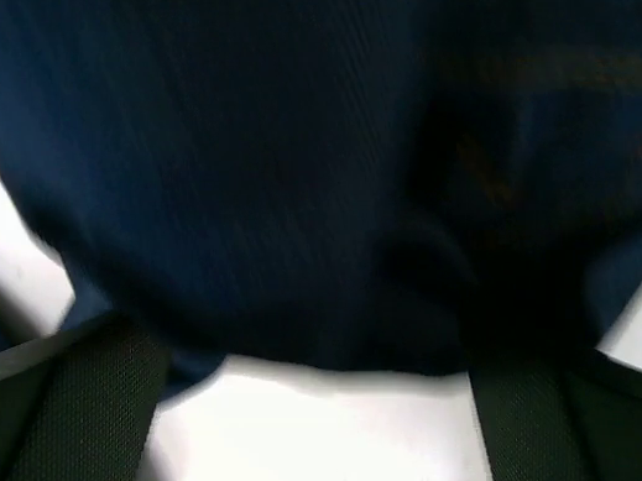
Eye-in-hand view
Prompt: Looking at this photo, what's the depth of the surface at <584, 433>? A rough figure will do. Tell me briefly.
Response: Estimated at 6 cm.

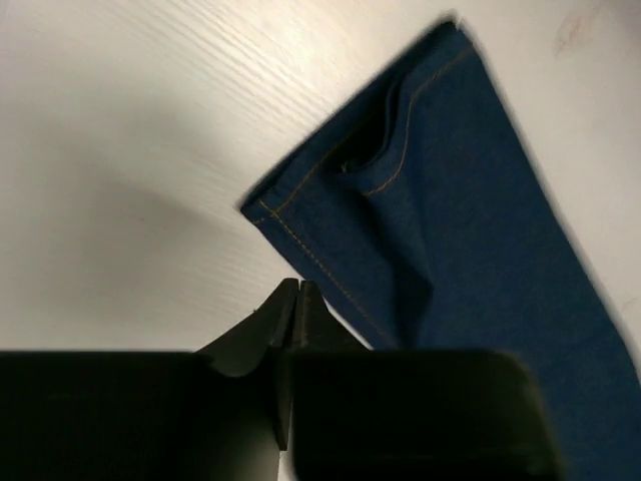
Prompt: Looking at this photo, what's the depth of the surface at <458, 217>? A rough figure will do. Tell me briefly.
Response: Estimated at 28 cm.

